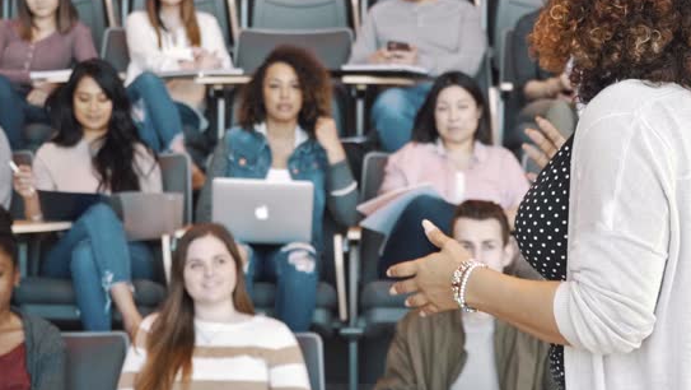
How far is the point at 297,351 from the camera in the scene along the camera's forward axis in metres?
3.32

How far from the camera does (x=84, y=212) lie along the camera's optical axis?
13.3 ft

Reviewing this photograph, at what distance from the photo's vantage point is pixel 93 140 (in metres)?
4.42

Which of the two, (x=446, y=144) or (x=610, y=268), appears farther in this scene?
(x=446, y=144)

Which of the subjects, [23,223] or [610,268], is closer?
[610,268]

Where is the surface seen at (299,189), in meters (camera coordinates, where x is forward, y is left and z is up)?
(3.96, 0.13, 0.02)

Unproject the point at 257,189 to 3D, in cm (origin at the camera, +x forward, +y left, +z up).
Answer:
(397, 25, 2)

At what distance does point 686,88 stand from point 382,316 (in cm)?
254

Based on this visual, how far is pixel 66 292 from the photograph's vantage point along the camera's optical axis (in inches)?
159

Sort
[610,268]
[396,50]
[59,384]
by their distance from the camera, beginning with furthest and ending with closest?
[396,50] → [59,384] → [610,268]

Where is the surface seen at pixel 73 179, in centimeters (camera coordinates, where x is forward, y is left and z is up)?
(434, 84, 5)

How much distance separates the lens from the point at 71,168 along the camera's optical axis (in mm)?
4365

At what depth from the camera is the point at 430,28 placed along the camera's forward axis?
17.2 feet

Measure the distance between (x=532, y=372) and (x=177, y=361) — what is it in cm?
84

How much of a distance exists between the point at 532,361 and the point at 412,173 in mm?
1233

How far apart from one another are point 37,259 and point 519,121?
1.67 m

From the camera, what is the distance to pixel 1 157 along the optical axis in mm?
4316

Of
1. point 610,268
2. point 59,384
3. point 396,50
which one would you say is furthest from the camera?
point 396,50

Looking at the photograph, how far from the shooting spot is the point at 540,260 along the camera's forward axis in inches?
65.2

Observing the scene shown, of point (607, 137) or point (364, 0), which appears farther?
point (364, 0)

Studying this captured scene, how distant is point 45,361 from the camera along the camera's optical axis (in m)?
3.38

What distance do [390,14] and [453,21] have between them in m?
0.24

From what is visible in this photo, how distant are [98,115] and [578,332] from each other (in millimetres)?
3106
